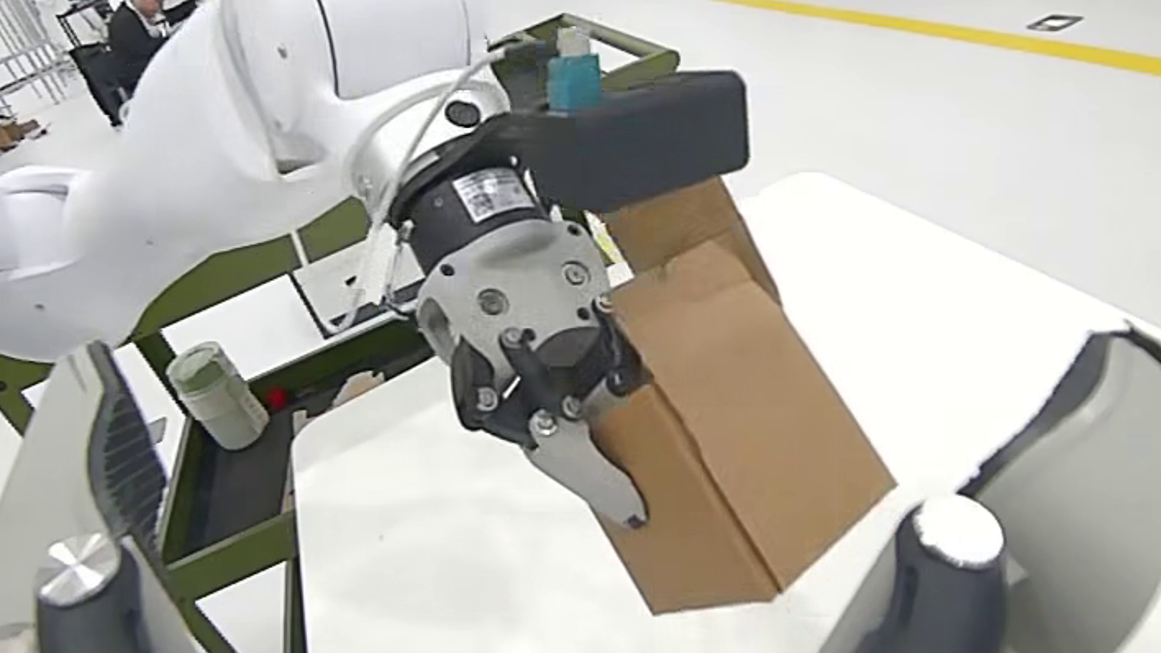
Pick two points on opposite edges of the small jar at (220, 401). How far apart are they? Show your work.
True size: about 14.6 cm
Endpoints: (184, 352), (251, 443)
Size in pixels = sqrt((251 - 184)^2 + (443 - 352)^2) = 113 px
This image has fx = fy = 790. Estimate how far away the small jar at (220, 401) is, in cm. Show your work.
Distance from the camera = focal length * true size / size in pixels = 790 * 14.6 / 113 = 102.1 cm
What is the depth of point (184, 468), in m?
1.001
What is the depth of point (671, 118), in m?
0.236
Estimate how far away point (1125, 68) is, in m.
2.087
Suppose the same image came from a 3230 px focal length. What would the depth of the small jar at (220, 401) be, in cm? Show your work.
Distance from the camera = focal length * true size / size in pixels = 3230 * 14.6 / 113 = 417.3 cm
